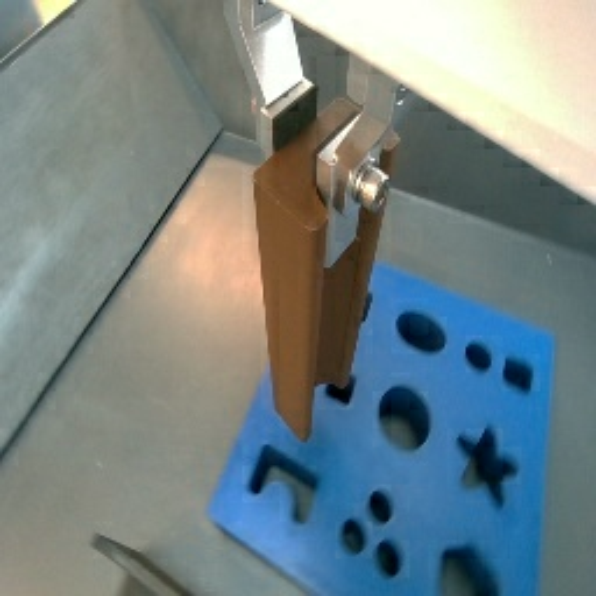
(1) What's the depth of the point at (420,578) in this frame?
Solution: 25.1 cm
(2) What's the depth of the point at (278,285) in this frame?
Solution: 14.3 cm
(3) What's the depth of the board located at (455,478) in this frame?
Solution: 27.8 cm
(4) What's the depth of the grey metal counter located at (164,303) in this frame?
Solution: 43.1 cm
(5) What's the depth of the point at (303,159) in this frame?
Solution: 12.2 cm
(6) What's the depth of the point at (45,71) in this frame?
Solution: 42.3 cm
